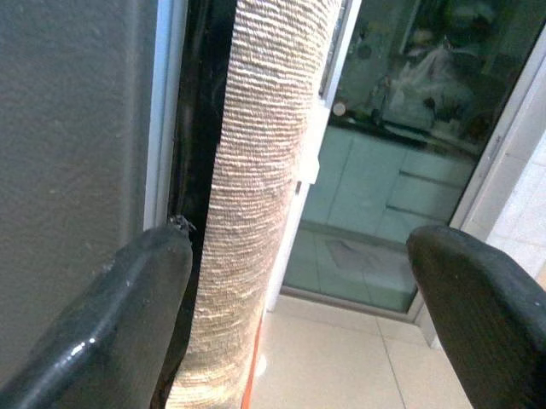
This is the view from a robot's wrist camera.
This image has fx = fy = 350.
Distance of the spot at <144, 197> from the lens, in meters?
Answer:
~0.103 m
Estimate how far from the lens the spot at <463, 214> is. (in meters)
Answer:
~1.150 m
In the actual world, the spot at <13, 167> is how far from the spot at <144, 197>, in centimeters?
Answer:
~3.9 cm
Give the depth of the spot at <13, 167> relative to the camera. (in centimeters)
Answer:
~10.2 cm
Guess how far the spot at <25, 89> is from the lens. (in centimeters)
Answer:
~9.2 cm
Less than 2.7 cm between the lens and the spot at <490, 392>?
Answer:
Nope
